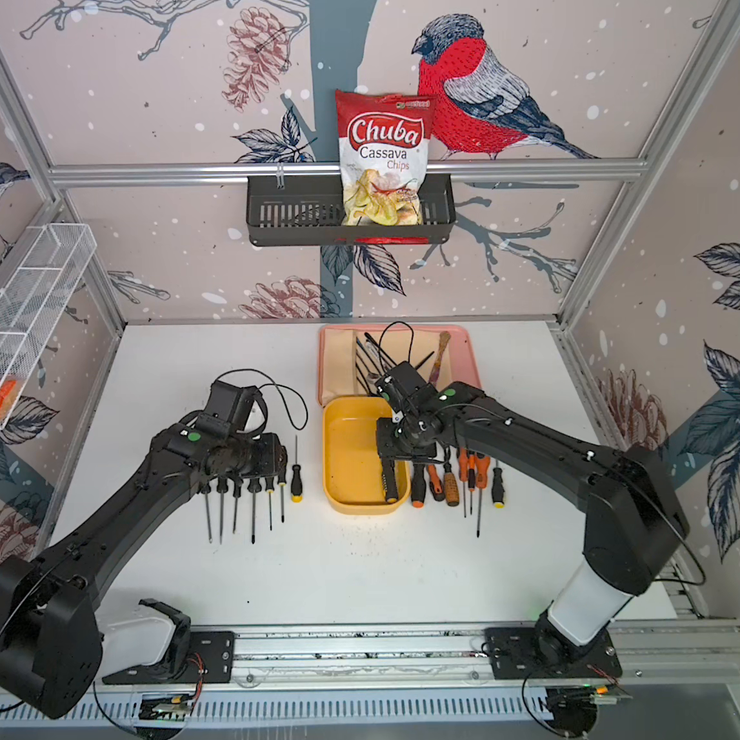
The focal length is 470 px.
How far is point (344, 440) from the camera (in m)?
1.005
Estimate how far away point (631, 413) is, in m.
1.030
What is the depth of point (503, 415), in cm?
57.6
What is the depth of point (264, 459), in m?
0.736
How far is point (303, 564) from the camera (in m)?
0.845
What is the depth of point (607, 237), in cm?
106.1
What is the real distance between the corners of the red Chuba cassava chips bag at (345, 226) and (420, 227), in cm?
14.3
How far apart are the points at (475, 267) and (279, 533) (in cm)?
78.9
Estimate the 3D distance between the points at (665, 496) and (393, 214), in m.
0.617
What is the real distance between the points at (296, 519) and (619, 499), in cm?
58.5
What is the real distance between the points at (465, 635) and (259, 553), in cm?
37.7
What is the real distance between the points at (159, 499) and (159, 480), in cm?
13.2
